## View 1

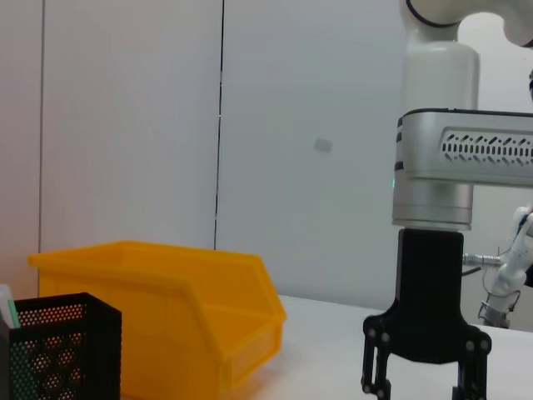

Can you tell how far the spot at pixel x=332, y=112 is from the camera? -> Around 84.9 cm.
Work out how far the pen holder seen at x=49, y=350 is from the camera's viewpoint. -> Roughly 31.6 cm from the viewpoint.
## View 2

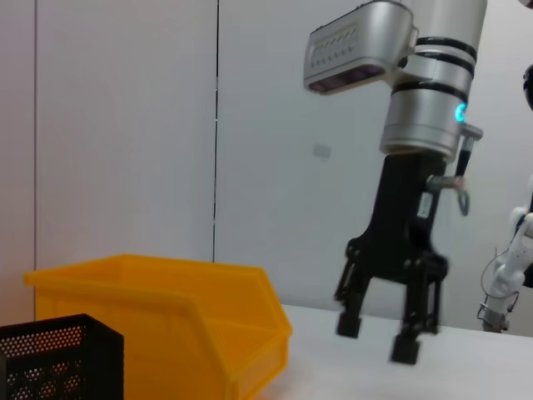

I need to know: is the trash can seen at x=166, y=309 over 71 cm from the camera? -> no
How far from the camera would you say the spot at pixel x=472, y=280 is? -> Looks like 226.7 cm.
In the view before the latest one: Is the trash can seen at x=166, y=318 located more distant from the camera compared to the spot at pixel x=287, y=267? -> no
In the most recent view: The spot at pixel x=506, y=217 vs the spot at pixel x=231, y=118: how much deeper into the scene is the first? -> Roughly 131.1 cm farther from the camera.
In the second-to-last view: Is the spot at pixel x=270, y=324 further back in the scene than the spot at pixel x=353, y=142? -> no
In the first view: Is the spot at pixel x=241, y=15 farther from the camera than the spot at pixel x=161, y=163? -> yes
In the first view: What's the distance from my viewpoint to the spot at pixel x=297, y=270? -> The depth is 88.4 cm.
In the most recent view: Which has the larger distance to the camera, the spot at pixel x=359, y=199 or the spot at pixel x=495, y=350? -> The spot at pixel x=359, y=199 sits farther back.
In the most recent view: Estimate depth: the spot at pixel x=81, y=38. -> 61.1 cm or so.
